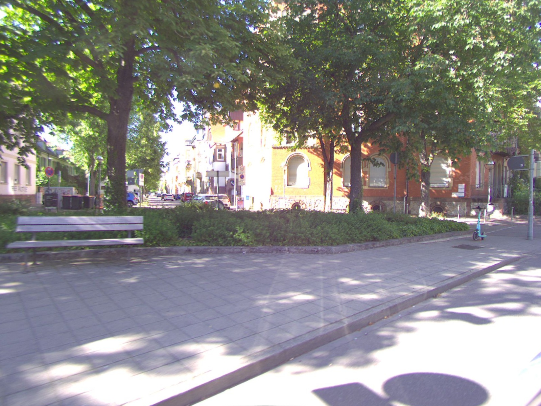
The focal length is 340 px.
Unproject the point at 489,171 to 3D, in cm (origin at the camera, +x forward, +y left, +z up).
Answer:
(2744, -1773, 249)

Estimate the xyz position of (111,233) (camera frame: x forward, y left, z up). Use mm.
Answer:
(6930, 3305, -607)

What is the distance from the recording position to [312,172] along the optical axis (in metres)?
27.4

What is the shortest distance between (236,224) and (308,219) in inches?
92.9

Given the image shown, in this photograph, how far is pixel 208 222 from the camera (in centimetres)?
798

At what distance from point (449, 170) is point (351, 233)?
20.7 metres

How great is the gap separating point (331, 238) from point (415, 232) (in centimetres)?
431

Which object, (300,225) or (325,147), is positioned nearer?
(300,225)

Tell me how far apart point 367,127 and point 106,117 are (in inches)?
349

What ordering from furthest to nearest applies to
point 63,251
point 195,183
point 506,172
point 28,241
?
point 195,183
point 506,172
point 63,251
point 28,241

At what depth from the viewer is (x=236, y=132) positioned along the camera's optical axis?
1939 inches

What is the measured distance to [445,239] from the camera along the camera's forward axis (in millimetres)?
11602

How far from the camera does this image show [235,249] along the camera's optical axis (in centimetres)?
746

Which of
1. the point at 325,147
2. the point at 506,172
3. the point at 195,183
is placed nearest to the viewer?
the point at 325,147

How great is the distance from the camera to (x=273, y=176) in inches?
1078

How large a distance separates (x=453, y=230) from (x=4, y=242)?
1384 centimetres

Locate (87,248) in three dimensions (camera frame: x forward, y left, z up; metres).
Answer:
(6.55, 3.59, -0.86)

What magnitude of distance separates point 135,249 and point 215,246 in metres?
1.65

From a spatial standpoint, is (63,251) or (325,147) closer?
(63,251)

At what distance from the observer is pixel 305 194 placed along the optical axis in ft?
89.8

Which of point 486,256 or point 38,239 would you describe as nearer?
point 38,239

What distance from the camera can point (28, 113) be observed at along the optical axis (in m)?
17.5

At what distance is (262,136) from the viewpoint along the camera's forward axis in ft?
99.4
